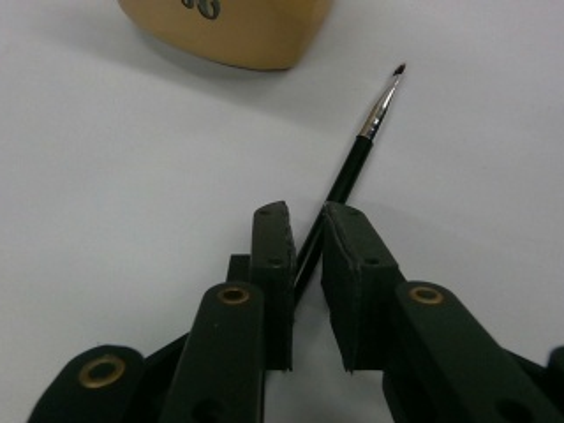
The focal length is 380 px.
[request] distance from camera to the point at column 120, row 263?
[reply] Around 11.0 centimetres.
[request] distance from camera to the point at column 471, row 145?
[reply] Around 12.7 centimetres.
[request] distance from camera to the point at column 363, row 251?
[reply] Around 7.4 centimetres.
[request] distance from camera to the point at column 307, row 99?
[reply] Around 13.4 centimetres.
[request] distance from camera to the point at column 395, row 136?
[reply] Around 12.8 centimetres.
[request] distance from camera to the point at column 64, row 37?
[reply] Around 14.3 centimetres.
